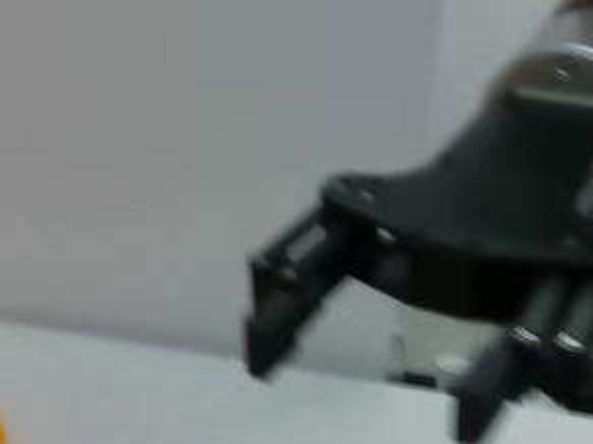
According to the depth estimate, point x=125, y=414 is 679 millimetres from the camera.
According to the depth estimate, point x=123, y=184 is 794 millimetres from the camera.
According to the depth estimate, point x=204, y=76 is 776 millimetres from the camera.
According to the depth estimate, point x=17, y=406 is 673 millimetres from the camera.
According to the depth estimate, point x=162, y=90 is 780 millimetres from the camera.
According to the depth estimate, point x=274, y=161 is 783 millimetres from the camera.
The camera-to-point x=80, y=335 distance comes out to 800 millimetres.
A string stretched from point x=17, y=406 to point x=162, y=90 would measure 225 millimetres.
